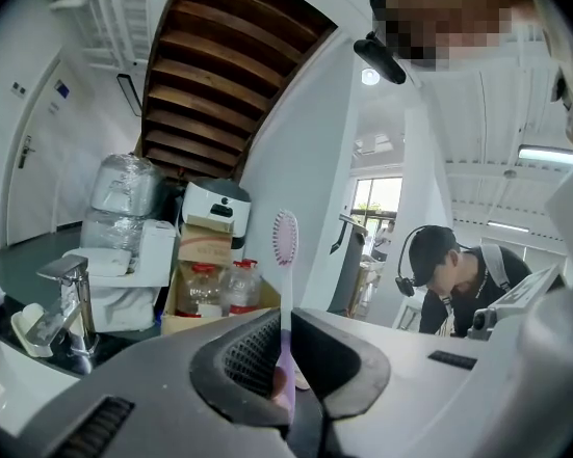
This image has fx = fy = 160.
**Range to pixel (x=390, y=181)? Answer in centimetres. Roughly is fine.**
Approximately 564 cm.

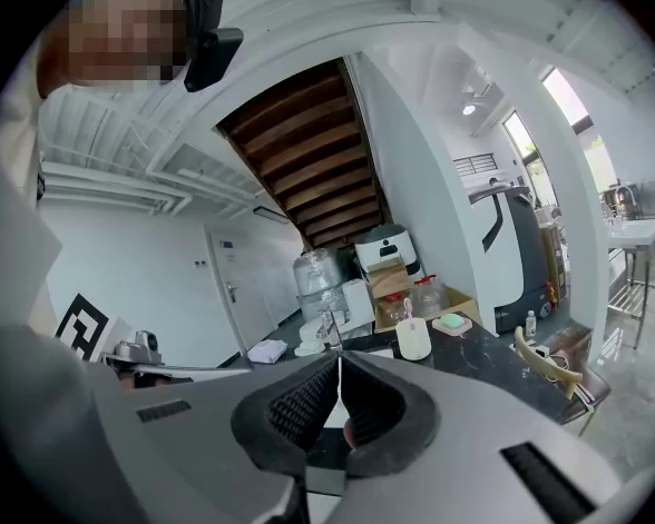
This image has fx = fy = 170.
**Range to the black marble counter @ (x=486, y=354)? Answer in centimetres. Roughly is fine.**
Approximately 27 cm.

